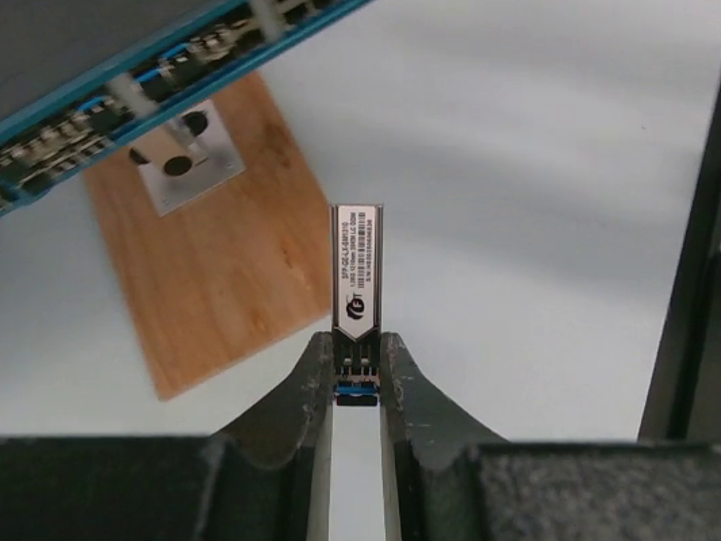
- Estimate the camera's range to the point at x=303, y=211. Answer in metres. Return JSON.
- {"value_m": 0.51}
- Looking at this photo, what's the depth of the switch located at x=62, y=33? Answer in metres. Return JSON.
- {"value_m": 0.22}
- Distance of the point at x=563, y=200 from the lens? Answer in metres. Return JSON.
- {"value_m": 0.48}
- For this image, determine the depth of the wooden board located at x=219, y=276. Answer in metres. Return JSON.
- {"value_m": 0.50}
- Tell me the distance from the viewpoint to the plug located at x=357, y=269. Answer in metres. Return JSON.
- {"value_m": 0.14}
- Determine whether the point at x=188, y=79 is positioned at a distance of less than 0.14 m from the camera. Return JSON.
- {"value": false}
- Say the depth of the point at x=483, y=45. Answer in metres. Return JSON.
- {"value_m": 0.55}
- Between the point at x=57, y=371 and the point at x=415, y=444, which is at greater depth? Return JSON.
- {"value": "point at x=57, y=371"}
